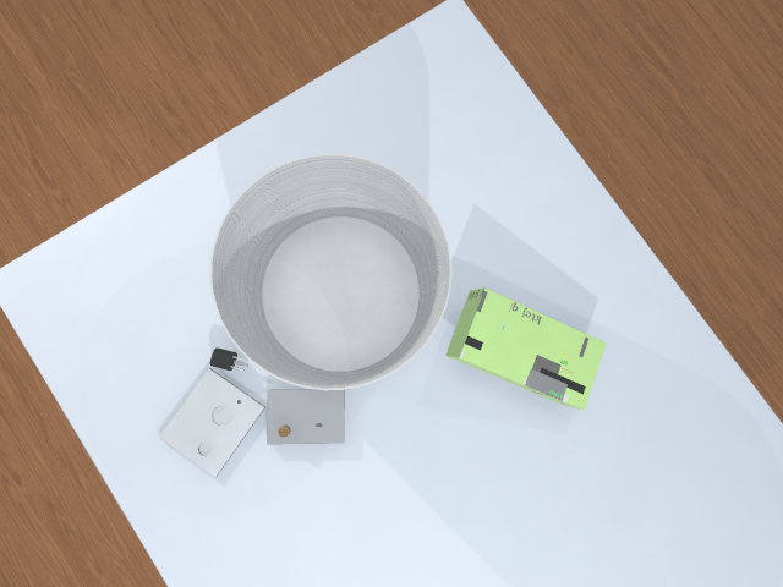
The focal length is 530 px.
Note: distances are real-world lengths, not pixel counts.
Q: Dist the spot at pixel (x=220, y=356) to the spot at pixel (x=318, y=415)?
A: About 14.5 centimeters.
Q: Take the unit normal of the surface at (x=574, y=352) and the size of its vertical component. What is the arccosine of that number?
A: About 13 degrees.
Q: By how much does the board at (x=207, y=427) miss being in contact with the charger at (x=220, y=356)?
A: About 0.6 centimeters.
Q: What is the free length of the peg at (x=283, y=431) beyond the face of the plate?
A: About 1.2 centimeters.
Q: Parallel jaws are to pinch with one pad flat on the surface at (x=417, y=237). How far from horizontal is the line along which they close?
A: About 7 degrees.
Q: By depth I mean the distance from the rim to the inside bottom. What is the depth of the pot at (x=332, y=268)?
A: About 17.0 centimeters.
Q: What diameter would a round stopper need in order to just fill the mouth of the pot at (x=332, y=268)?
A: About 24.5 centimeters.
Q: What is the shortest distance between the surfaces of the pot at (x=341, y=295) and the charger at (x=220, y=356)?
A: About 3.7 centimeters.
